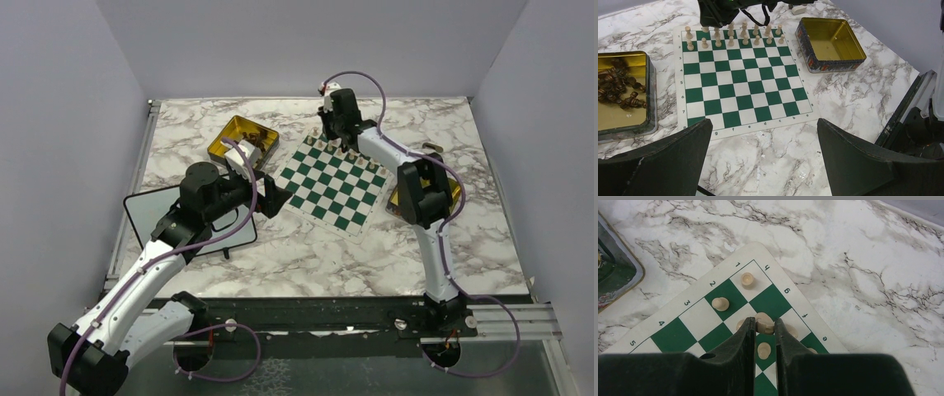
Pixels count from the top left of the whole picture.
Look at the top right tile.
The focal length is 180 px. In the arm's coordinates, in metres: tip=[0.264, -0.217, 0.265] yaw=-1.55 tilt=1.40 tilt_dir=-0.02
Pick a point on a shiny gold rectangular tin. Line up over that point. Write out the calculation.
Shiny gold rectangular tin: pixel (648, 94)
Spot straight below the gripper: (744, 169)
Offset right in the image: about -0.196 m
Offset up in the image: about 0.122 m
Image right, in the arm's axes = (cos(yaw), sin(yaw)) = (cos(-1.55), sin(-1.55)) = (0.021, -1.000)
Image up, in the arm's axes = (-sin(yaw), cos(yaw)) = (1.000, 0.021)
Move = offset right * image right + offset up * image up = -0.196 * (0.021, -1.000) + 0.122 * (1.000, 0.021) = (0.118, 0.199) m
Goal = tip + move = (0.264, -0.217) + (0.118, 0.199) = (0.382, -0.018) m
Distance to move = sqrt(0.118^2 + 0.199^2) = 0.231 m
Already lined up (within 0.02 m)? 0.231 >= 0.02, so no
